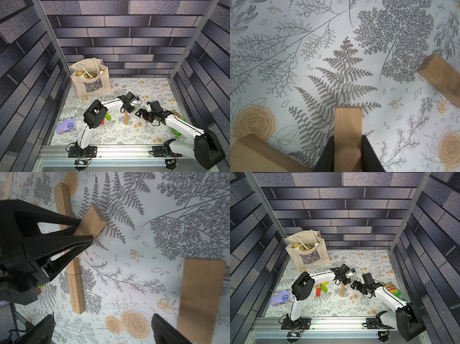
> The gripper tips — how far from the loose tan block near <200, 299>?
Something like 9.0 centimetres.
